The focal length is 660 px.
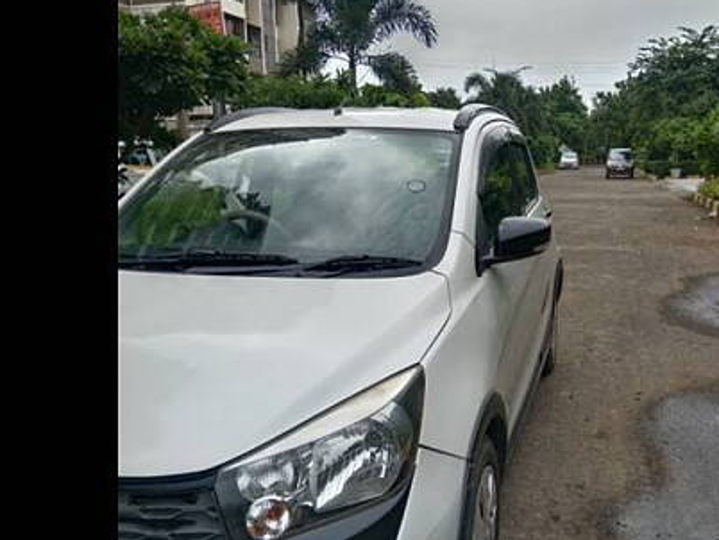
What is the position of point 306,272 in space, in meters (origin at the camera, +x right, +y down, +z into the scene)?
(-0.16, 0.01, 2.08)

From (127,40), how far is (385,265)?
6.96 metres

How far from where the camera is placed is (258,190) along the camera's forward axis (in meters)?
2.57

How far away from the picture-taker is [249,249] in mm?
2274

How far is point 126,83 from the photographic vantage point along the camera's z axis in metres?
8.22

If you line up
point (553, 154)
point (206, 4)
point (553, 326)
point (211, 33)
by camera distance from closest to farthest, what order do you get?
point (553, 326), point (211, 33), point (206, 4), point (553, 154)

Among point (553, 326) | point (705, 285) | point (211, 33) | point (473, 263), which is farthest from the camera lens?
point (211, 33)

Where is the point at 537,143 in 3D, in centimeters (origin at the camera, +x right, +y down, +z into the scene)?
(1057, -752, 3830)

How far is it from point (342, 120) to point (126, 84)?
6.17 m

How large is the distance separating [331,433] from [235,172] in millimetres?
1512

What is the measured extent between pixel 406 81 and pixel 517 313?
18.5m

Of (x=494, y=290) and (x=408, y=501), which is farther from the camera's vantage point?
(x=494, y=290)

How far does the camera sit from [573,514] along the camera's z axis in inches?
103

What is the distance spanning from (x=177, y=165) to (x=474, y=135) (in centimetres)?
126

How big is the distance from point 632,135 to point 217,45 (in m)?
39.0

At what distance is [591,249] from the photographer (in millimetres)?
9384

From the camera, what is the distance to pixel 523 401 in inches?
107

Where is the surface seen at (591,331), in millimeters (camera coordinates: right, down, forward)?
(1907, 510, 5246)

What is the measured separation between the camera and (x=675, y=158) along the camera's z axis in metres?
27.2

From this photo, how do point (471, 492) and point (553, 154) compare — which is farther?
point (553, 154)

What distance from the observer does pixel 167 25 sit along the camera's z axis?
825 centimetres

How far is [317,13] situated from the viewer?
2069cm

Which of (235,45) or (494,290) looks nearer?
(494,290)
